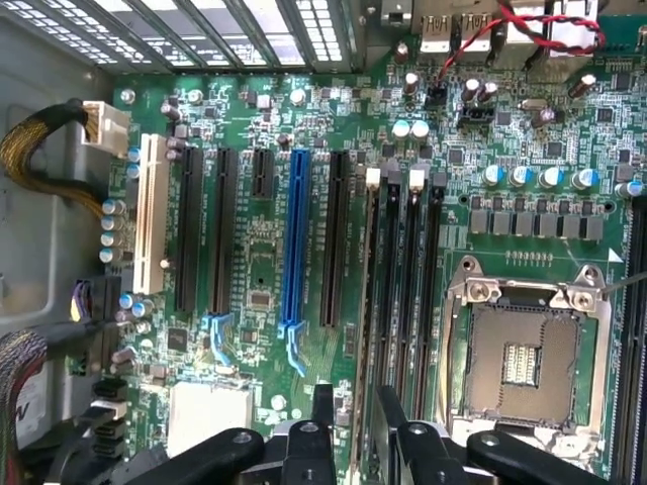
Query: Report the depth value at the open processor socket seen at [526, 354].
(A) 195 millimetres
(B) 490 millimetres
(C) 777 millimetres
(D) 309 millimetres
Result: A
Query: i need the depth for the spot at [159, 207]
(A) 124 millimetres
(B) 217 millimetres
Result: B
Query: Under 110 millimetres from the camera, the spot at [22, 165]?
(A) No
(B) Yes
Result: A
